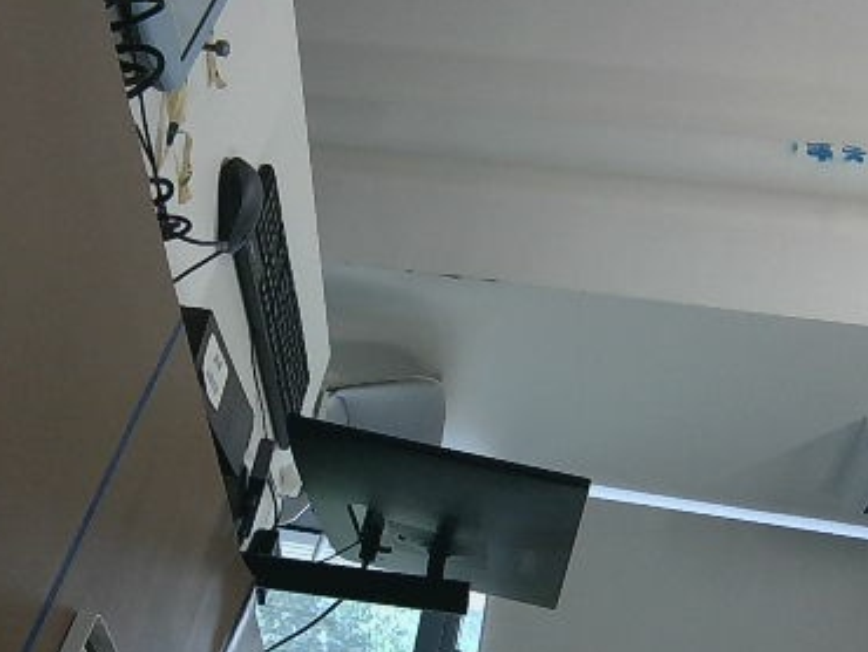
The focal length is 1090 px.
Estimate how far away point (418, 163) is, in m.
2.69
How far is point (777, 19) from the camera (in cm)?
258.5
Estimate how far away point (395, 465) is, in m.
1.13
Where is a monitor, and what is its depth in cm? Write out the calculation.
Pixel: (432, 512)
Endpoints: (306, 486), (571, 544)
Span in pixels = sqrt((571 - 306)**2 + (544 - 486)**2) = 271 px
Real span ~ 30.8 cm
Distance from the camera = focal length * real span / span in pixels = 1090 * 30.8 / 271 = 123.9 cm
